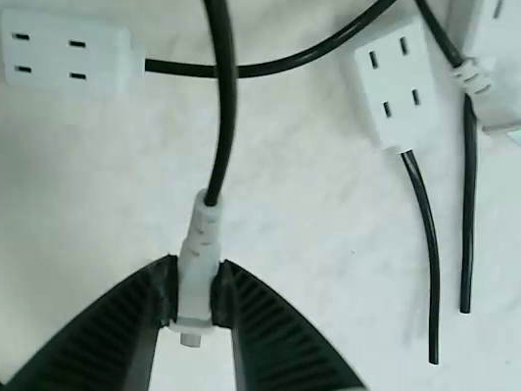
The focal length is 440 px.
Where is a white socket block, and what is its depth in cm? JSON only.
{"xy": [66, 55], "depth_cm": 18.9}
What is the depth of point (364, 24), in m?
0.182
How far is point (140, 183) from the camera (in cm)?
21.3
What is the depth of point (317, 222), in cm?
22.6
